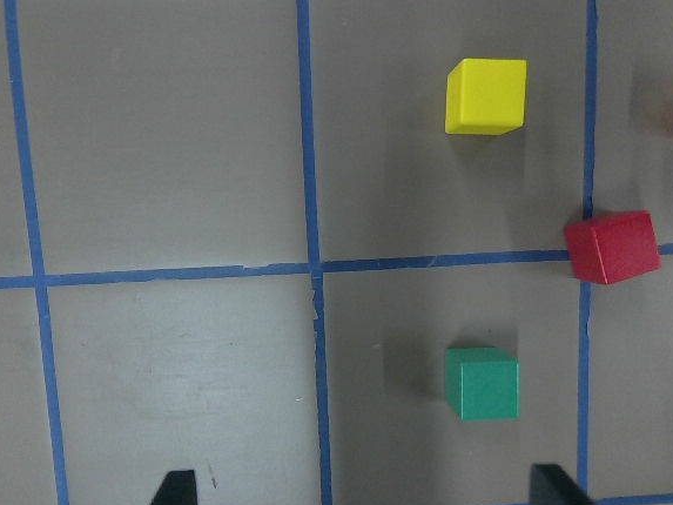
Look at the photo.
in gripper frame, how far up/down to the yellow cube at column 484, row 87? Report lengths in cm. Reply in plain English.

The gripper should go 18.0 cm up.

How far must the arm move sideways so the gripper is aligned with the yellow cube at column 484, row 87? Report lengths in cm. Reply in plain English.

Should be 11.6 cm right.

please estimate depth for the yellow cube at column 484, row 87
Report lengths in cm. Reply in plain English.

41.7 cm or so.

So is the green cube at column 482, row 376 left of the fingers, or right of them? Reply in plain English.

Going by the photo, right.

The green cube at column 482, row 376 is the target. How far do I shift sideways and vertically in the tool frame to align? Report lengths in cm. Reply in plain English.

It's 12.4 cm right and 5.0 cm down in the gripper's frame.

